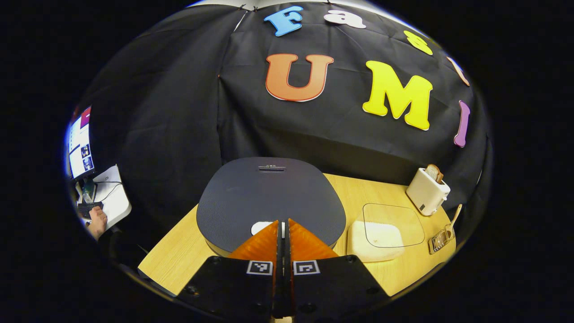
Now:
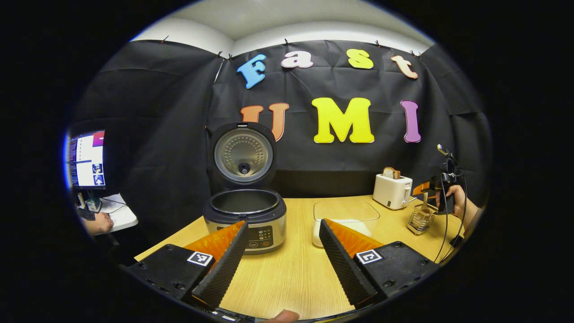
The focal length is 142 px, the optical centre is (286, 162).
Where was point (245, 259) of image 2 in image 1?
hidden
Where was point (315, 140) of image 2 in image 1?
[365, 108]
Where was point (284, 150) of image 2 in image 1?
[322, 112]
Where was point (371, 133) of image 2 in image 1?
[427, 119]
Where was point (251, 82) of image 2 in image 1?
[283, 30]
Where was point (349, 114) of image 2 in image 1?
[409, 90]
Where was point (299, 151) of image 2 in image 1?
[341, 116]
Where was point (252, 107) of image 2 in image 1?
[283, 55]
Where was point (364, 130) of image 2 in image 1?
[421, 114]
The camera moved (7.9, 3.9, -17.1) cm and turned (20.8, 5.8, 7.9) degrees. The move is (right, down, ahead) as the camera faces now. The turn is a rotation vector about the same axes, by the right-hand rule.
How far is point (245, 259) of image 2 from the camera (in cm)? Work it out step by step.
In image 1: hidden, so can't triangulate
Depth by eye: about 25.3 cm
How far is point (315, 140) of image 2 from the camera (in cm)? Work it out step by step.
In image 1: (365, 108)
Lens distortion: too large to triangulate
Depth by eye: about 72.0 cm
